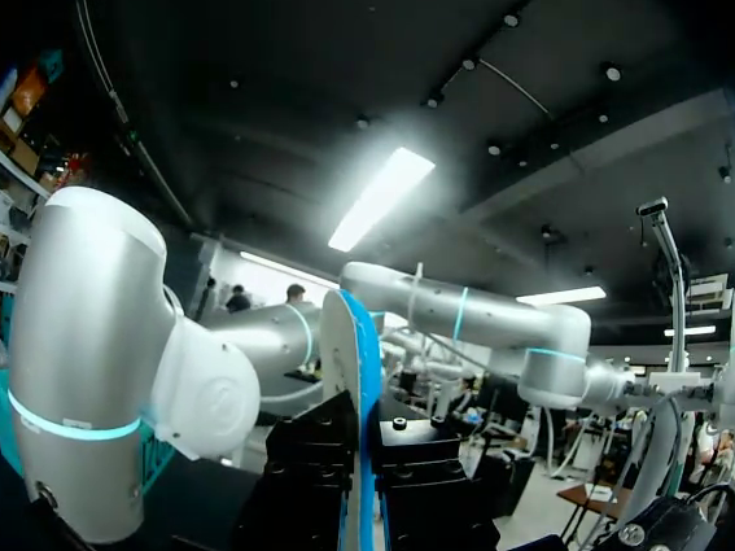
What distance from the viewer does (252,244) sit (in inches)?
174.08

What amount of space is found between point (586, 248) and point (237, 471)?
365.4cm

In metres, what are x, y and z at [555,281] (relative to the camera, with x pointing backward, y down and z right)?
(-3.394, 0.040, 2.801)

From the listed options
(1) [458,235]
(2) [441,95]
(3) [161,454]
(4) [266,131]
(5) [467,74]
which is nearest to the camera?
(3) [161,454]

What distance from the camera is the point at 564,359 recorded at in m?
0.355

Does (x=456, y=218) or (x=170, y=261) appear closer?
(x=170, y=261)

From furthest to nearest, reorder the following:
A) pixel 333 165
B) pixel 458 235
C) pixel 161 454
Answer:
pixel 458 235
pixel 333 165
pixel 161 454

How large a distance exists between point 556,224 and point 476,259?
1352mm

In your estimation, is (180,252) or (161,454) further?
(180,252)

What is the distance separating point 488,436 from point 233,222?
4668 mm

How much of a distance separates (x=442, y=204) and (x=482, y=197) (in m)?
0.568

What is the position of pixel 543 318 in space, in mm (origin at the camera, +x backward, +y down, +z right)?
(-391, 66, 299)

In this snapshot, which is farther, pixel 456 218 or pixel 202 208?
pixel 202 208

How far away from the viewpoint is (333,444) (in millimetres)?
73

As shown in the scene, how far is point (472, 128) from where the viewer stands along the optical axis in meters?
1.785

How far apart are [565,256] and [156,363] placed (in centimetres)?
375.5

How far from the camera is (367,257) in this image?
14.465 ft

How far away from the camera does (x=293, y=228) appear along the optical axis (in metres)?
4.090

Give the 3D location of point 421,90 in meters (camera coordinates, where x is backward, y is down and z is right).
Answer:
(-1.598, -1.326, 0.388)

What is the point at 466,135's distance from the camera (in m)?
1.870

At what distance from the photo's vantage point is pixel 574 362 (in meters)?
0.349

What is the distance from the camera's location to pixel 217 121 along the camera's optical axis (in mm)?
2171

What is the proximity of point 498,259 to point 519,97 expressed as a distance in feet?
7.859
